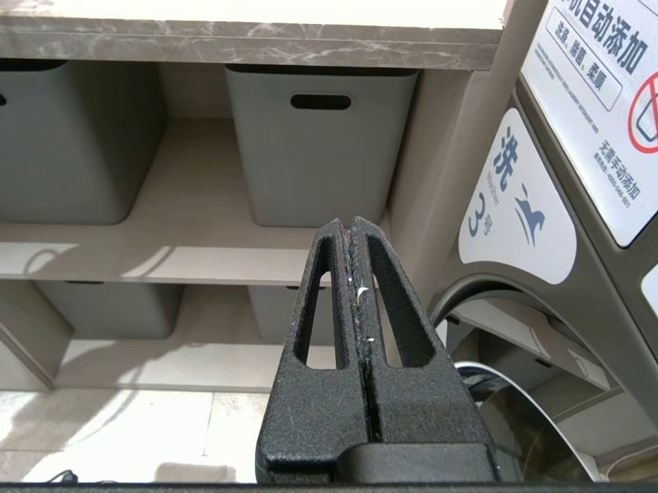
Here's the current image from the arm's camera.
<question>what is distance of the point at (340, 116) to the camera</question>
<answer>about 23.5 inches</answer>
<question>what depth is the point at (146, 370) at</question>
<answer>about 40.0 inches</answer>
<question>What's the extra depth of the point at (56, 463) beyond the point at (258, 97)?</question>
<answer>about 13.1 inches</answer>
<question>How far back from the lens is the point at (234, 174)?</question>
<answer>about 34.2 inches</answer>
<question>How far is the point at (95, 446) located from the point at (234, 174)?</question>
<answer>about 25.8 inches</answer>
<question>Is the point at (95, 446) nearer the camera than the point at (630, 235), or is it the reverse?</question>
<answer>the point at (630, 235)</answer>
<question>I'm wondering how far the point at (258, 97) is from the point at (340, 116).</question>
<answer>about 4.3 inches</answer>
